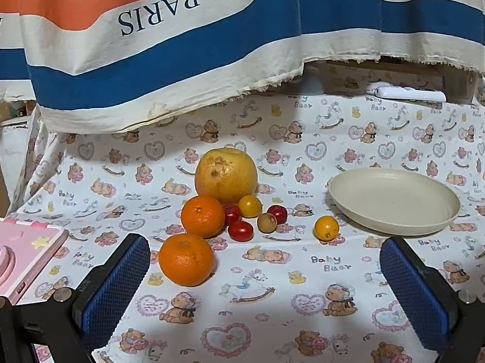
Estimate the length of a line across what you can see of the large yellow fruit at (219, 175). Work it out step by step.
Actual size ≈ 8.4 cm
Endpoints: (195, 175), (257, 175)
Size in the image = 257 - 195 = 62 px
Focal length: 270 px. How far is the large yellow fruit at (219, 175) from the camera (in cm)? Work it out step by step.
Distance from the camera = focal length * actual size / size in the image = 270 * 8.4 / 62 = 36.6 cm
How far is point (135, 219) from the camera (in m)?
0.331
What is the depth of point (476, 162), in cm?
44.8
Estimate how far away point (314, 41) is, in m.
0.377
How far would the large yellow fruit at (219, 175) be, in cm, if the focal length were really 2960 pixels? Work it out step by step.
Distance from the camera = focal length * actual size / size in the image = 2960 * 8.4 / 62 = 401.0 cm
